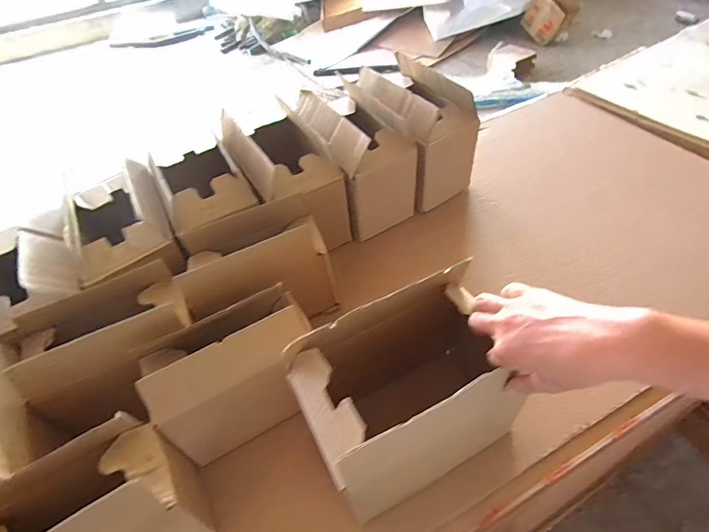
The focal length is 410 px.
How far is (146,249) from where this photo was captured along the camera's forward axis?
596 millimetres

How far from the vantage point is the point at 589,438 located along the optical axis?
520 millimetres

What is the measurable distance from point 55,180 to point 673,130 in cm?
248.4

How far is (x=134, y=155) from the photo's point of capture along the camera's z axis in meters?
2.285

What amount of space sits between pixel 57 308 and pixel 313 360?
36.3cm

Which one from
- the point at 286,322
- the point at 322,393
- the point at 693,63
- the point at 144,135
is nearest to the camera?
the point at 322,393

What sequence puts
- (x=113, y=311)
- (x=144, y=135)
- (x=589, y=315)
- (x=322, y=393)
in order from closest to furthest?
1. (x=589, y=315)
2. (x=322, y=393)
3. (x=113, y=311)
4. (x=144, y=135)

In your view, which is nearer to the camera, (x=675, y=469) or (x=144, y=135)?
(x=675, y=469)

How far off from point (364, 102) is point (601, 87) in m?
0.725

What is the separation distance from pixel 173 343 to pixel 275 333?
0.129 meters

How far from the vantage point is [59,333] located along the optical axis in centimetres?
51.7

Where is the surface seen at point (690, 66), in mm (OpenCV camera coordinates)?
(856, -509, 1041)

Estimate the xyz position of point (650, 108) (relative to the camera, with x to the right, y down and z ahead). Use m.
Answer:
(0.731, -0.388, 1.010)

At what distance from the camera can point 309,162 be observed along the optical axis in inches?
26.62

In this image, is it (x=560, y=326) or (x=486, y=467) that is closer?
(x=560, y=326)

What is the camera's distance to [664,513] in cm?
112.5

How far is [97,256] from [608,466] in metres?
0.835

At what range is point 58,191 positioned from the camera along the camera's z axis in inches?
81.95

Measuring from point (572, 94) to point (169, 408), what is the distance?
1.128m

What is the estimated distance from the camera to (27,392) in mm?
472

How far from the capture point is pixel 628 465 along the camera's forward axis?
1.179m

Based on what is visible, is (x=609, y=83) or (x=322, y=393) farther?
(x=609, y=83)

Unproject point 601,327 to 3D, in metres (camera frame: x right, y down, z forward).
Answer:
(0.176, 0.044, 0.292)
